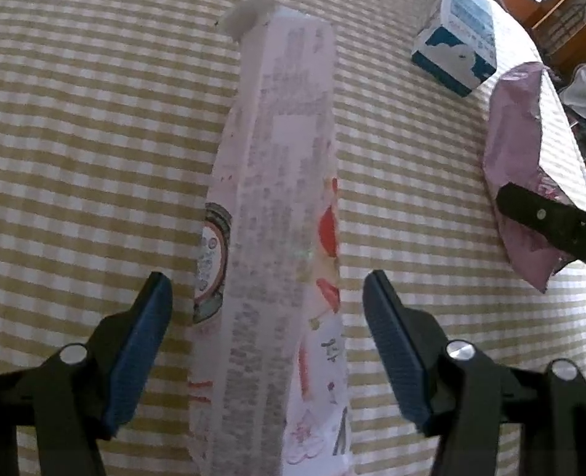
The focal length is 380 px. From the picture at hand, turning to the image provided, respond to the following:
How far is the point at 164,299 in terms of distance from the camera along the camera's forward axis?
105mm

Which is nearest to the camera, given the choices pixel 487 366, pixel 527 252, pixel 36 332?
pixel 487 366

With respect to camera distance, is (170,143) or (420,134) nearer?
(170,143)

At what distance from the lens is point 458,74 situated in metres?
0.220

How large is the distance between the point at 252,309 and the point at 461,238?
5.55 inches

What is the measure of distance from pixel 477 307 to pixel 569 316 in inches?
4.34

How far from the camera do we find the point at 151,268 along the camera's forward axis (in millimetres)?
129

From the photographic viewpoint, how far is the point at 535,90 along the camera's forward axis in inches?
7.22

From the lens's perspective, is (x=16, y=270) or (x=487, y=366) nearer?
(x=487, y=366)

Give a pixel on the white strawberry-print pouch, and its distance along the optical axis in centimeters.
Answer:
(279, 196), 10.3 centimeters

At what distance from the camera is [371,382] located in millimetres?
149

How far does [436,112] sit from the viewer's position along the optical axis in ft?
0.714

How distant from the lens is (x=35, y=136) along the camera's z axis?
12.2 centimetres

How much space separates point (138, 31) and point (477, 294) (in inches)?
8.71

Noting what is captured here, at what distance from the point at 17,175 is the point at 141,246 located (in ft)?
0.190

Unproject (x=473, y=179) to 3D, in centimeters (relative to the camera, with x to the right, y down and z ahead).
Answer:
(11.1, -3.2, 21.2)

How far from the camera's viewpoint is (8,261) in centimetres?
10.7

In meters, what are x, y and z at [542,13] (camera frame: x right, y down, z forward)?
(1.755, -1.435, 1.831)
